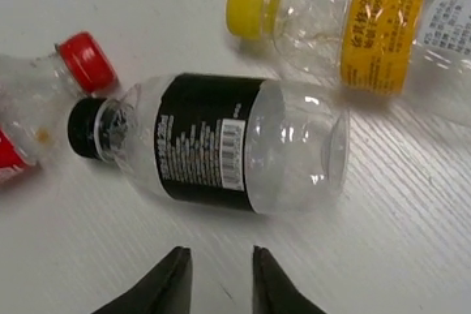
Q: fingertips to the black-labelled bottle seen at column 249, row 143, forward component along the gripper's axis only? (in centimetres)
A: I'd say 6.8 cm.
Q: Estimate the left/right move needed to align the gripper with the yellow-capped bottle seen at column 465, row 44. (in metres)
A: 0.093 m to the right, approximately.
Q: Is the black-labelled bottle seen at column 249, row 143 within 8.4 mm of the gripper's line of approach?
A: no
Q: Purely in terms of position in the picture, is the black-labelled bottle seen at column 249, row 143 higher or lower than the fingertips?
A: The black-labelled bottle seen at column 249, row 143 is higher in the picture.
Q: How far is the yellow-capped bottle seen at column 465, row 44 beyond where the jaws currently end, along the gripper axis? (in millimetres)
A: That'd be 94 mm.
